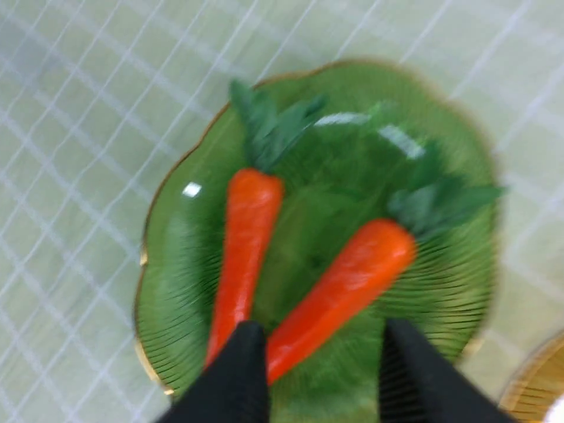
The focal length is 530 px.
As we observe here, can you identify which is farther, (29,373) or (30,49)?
(30,49)

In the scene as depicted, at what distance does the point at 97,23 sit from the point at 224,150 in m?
0.243

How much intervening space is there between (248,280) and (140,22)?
0.290 meters

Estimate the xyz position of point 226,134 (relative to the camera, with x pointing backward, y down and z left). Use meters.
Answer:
(-0.394, -0.056, 0.041)

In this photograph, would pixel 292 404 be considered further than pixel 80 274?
No

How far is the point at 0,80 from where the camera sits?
58.5cm

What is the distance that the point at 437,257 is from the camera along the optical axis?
1.088 feet

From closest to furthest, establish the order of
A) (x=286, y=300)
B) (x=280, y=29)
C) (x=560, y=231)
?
1. (x=560, y=231)
2. (x=286, y=300)
3. (x=280, y=29)

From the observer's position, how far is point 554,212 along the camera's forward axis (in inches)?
12.59

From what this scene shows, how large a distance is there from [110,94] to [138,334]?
24.1cm

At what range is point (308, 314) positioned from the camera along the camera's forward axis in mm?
340

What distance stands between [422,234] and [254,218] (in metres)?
0.114

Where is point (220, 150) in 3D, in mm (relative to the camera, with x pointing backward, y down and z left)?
(-397, -45, 45)

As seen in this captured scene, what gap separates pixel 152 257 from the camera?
396 mm

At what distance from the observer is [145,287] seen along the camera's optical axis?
0.389 metres

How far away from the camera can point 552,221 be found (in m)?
0.320

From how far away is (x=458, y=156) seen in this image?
1.013 ft

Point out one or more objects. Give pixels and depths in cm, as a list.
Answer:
- carrots (242, 247): 36.6 cm
